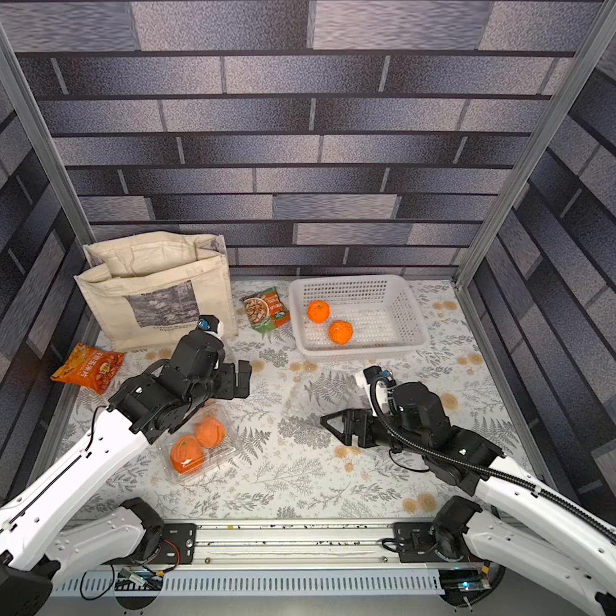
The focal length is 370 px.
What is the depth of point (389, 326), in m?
1.113
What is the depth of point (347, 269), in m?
1.265
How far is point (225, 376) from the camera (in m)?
0.653
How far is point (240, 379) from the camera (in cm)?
66.4
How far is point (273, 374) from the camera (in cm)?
101.5
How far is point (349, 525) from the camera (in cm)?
79.0
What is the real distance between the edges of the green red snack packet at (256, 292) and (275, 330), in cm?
14.1
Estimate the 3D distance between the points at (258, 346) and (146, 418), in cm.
61.1
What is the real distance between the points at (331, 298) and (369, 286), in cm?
11.9
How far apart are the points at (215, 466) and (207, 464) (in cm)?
2.2
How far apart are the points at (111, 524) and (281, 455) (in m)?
0.400
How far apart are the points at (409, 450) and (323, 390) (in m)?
0.359
